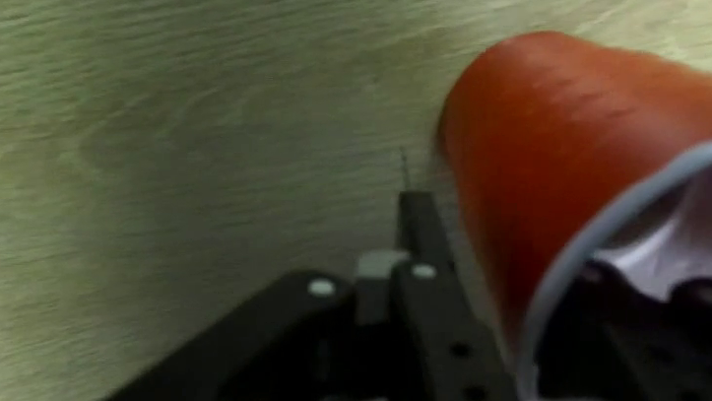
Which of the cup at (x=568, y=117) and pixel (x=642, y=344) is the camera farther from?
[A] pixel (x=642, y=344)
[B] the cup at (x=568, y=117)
B
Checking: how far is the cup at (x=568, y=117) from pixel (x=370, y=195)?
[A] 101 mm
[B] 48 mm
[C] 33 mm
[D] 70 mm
A
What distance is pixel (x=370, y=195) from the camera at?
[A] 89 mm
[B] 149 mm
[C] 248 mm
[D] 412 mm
C
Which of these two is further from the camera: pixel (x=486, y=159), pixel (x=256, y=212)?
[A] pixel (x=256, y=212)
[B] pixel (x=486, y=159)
A
